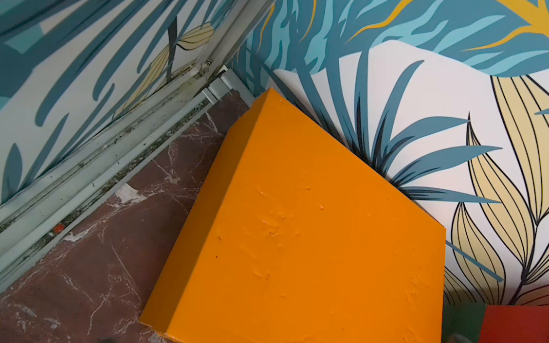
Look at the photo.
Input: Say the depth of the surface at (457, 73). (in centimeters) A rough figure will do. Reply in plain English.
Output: The estimated depth of the surface at (457, 73) from the camera is 35 centimeters.
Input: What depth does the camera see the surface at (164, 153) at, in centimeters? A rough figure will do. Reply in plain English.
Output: The surface at (164, 153) is at a depth of 41 centimeters.
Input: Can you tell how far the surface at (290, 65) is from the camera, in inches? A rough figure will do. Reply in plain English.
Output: Seen from the camera, the surface at (290, 65) lies at a depth of 18 inches.
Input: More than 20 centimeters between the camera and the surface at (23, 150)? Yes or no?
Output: yes
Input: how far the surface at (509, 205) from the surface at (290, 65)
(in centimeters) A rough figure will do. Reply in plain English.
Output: The straight-line distance between the surface at (509, 205) and the surface at (290, 65) is 34 centimeters.
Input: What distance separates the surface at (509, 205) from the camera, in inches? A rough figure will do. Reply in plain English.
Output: Relative to the camera, the surface at (509, 205) sits at a depth of 16 inches.
